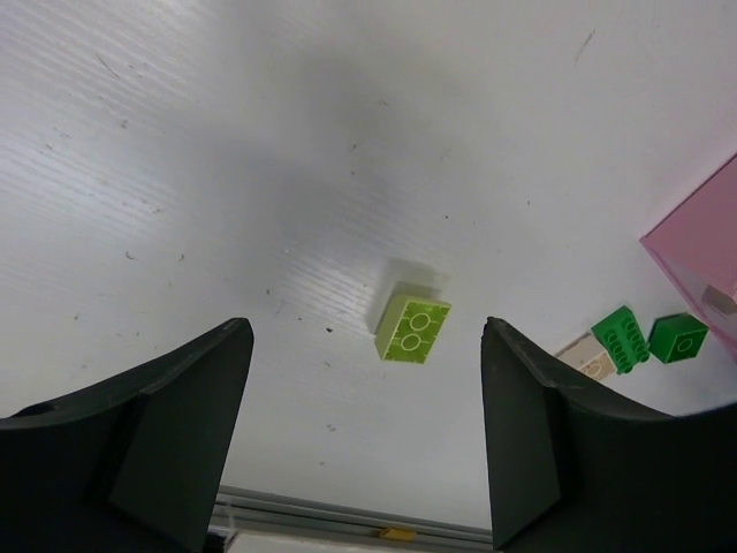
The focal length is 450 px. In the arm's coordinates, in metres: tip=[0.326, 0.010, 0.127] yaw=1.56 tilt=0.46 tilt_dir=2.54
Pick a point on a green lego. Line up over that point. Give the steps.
Green lego: at (679, 334)
Going straight down, the gripper lands at: (302, 210)
Gap right in the image ~ 0.286 m
Gap up in the image ~ -0.120 m
Image right, in the arm's axes = (cos(yaw), sin(yaw)) = (cos(1.56), sin(1.56)) = (0.011, 1.000)
Image up, in the arm's axes = (-sin(yaw), cos(yaw)) = (-1.000, 0.011)
Move = gap right * image right + gap up * image up = 0.286 * (0.011, 1.000) + (-0.120) * (-1.000, 0.011) = (0.123, 0.285) m
Target = tip + move = (0.326, 0.010) + (0.123, 0.285) = (0.449, 0.295) m
Distance to move = sqrt(0.123**2 + 0.285**2) = 0.310 m
Lined up already (within 0.02 m)? 0.310 >= 0.02, so no
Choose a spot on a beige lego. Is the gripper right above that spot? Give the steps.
Beige lego: at (587, 356)
Going straight down, the gripper lands at: (302, 210)
Gap right in the image ~ 0.208 m
Gap up in the image ~ -0.131 m
Image right, in the arm's axes = (cos(yaw), sin(yaw)) = (cos(1.56), sin(1.56)) = (0.011, 1.000)
Image up, in the arm's axes = (-sin(yaw), cos(yaw)) = (-1.000, 0.011)
Move = gap right * image right + gap up * image up = 0.208 * (0.011, 1.000) + (-0.131) * (-1.000, 0.011) = (0.133, 0.207) m
Target = tip + move = (0.326, 0.010) + (0.133, 0.207) = (0.459, 0.217) m
Distance to move = sqrt(0.133**2 + 0.207**2) = 0.246 m
Lined up (within 0.02 m)? 0.246 >= 0.02, so no
